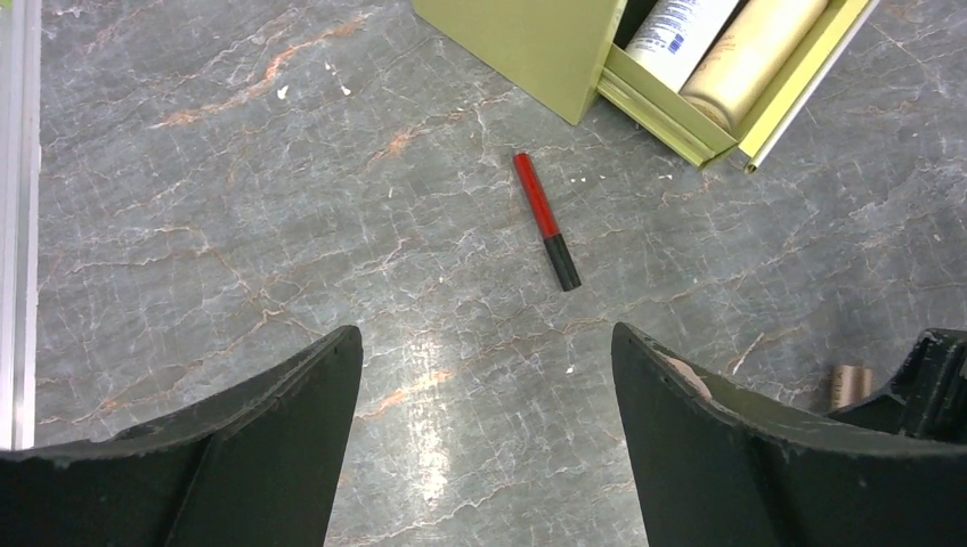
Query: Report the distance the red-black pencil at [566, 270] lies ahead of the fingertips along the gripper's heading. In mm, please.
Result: 130 mm more.
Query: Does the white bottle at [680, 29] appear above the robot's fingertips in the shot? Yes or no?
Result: Yes.
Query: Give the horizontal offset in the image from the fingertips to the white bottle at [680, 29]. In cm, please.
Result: 11.7 cm to the right, roughly.
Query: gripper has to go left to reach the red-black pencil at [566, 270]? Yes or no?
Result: No
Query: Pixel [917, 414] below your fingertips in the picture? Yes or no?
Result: Yes.
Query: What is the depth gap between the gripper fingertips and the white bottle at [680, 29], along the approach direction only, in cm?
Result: The white bottle at [680, 29]: 22.1 cm.
